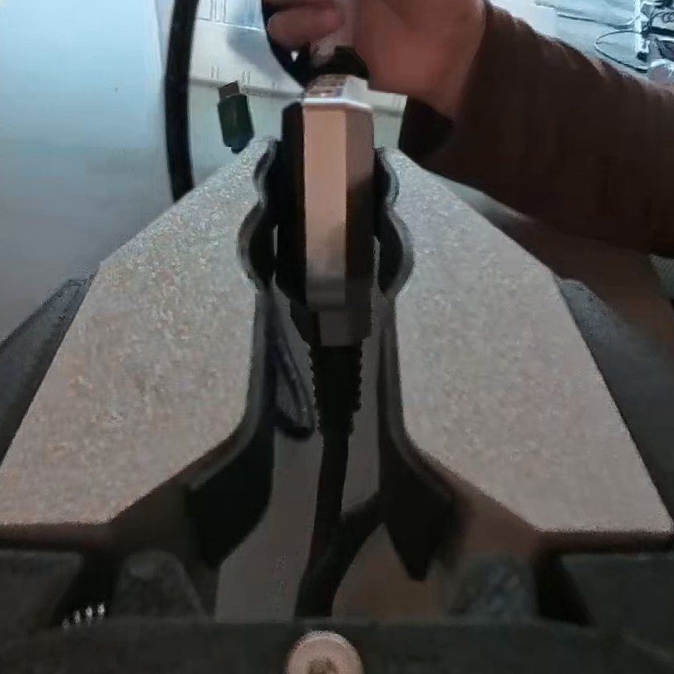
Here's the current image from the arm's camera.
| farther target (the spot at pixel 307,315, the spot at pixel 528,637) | the spot at pixel 307,315 |
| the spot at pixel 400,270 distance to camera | 10.1 cm |
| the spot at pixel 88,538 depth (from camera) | 6.8 cm |
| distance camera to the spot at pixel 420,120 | 37.2 cm |
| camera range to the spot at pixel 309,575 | 21.4 cm |
